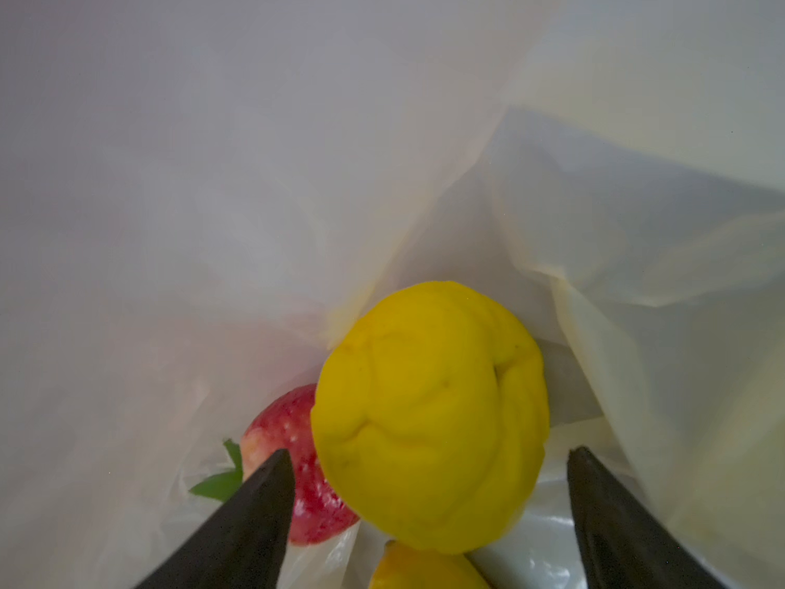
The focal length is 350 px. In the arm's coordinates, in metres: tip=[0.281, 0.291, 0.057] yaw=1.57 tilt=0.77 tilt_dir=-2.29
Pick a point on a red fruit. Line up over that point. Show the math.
Red fruit: pixel (314, 495)
Spot straight below the gripper: (426, 466)
Offset right in the picture ≈ -0.045 m
Offset up in the picture ≈ -0.022 m
Picture right, in the arm's axes = (cos(yaw), sin(yaw)) = (cos(1.57), sin(1.57)) = (0.001, 1.000)
Picture up, in the arm's axes = (-sin(yaw), cos(yaw)) = (-1.000, 0.001)
Move = offset right × picture right + offset up × picture up = -0.045 × (0.001, 1.000) + (-0.022) × (-1.000, 0.001) = (0.022, -0.045) m
Target = tip + move = (0.281, 0.291) + (0.022, -0.045) = (0.303, 0.246) m
Length of the move = √(0.022² + (-0.045)²) = 0.050 m
Lined up before the move (within 0.02 m)? 0.050 ≥ 0.02, so no
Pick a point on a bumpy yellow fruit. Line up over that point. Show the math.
Bumpy yellow fruit: pixel (429, 396)
Spot straight below the gripper: (426, 466)
Offset right in the picture ≈ 0.002 m
Offset up in the picture ≈ 0.019 m
Picture right, in the arm's axes = (cos(yaw), sin(yaw)) = (cos(1.57), sin(1.57)) = (0.001, 1.000)
Picture up, in the arm's axes = (-sin(yaw), cos(yaw)) = (-1.000, 0.001)
Move = offset right × picture right + offset up × picture up = 0.002 × (0.001, 1.000) + 0.019 × (-1.000, 0.001) = (-0.019, 0.002) m
Target = tip + move = (0.281, 0.291) + (-0.019, 0.002) = (0.262, 0.293) m
Length of the move = √((-0.019)² + 0.002²) = 0.019 m
Lined up before the move (within 0.02 m)? 0.019 < 0.02, so yes
